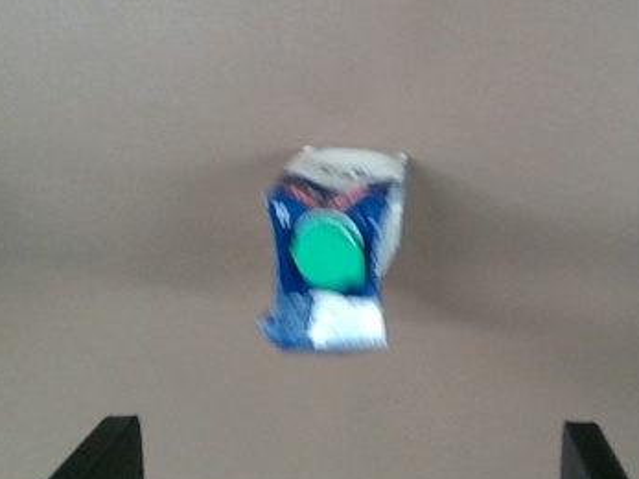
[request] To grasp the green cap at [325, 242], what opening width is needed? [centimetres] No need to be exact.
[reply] About 3 cm
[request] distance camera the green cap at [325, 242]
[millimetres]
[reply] About 327 mm
